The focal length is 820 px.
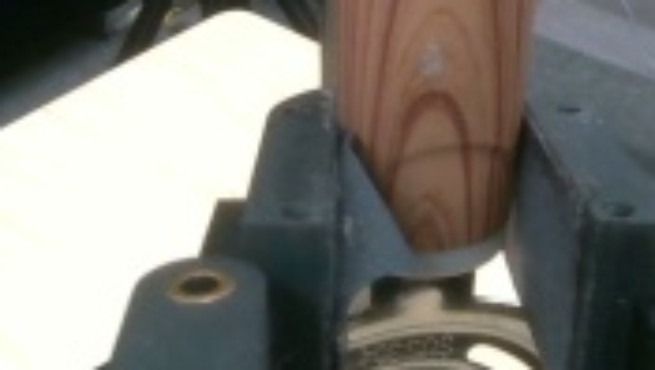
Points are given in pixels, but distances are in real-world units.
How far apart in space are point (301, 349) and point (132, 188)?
457mm

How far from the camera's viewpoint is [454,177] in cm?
9.8

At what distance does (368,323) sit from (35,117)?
523mm

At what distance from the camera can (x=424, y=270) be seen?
0.333 ft

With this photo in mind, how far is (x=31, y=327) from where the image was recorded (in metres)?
0.447

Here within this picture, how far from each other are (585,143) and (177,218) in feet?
1.417

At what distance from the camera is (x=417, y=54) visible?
9.1cm

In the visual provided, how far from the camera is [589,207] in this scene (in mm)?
78

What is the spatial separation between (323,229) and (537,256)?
0.028m

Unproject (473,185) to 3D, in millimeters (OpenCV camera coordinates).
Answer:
(18, 0, 99)

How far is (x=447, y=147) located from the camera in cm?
9.5

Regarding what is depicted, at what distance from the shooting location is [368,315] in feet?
0.324

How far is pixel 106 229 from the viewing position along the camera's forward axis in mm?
498

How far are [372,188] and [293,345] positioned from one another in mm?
27

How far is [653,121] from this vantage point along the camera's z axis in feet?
6.202

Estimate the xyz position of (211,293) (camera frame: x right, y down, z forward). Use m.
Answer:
(-0.010, 0.009, 0.073)

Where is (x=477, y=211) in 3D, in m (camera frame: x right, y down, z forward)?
(0.019, 0.003, 0.102)

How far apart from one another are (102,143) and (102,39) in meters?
1.488
